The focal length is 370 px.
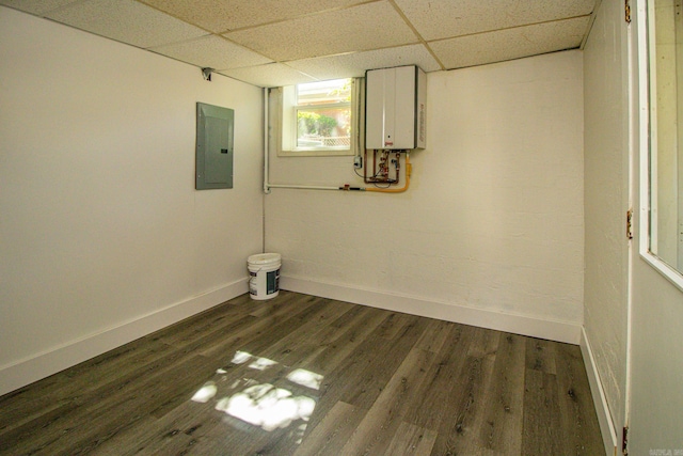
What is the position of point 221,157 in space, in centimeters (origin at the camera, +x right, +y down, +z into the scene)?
(-119, -70, 364)

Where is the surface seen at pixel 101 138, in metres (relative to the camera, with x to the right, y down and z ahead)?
(-1.72, -0.64, 2.64)

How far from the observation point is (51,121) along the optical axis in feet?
7.77

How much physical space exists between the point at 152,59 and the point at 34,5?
0.86 m

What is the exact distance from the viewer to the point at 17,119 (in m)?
2.21

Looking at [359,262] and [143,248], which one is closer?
[143,248]

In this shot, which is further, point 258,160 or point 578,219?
point 258,160

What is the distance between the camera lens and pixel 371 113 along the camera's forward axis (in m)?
3.32

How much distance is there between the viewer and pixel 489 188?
315 cm

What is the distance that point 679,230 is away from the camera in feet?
3.51

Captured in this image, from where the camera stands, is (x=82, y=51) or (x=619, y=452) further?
(x=82, y=51)

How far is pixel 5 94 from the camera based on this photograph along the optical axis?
2152 millimetres

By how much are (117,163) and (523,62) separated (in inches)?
128

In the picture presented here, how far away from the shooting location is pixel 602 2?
196 cm

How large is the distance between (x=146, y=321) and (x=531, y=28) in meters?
3.56

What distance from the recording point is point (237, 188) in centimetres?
392

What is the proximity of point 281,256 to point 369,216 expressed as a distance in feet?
3.91

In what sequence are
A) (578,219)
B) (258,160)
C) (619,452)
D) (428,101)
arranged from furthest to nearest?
(258,160) → (428,101) → (578,219) → (619,452)

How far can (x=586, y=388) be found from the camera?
2277 mm

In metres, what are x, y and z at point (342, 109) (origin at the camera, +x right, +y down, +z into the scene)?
(0.01, -1.26, 3.93)

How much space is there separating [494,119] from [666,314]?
7.77ft

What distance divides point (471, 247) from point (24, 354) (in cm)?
334

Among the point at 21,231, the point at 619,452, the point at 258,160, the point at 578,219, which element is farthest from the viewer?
the point at 258,160
